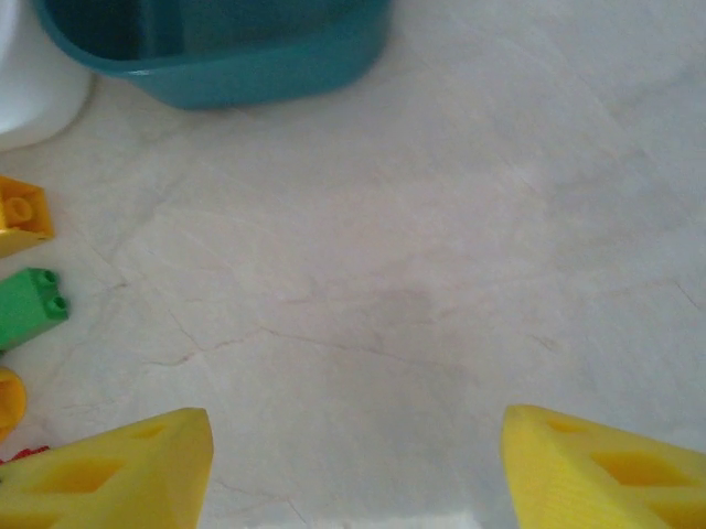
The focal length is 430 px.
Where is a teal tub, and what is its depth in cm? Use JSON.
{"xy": [312, 54], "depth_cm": 17.9}
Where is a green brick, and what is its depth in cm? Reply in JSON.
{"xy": [33, 305], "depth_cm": 22.5}
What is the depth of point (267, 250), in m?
0.23
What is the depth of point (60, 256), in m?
0.24
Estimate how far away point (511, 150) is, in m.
0.22
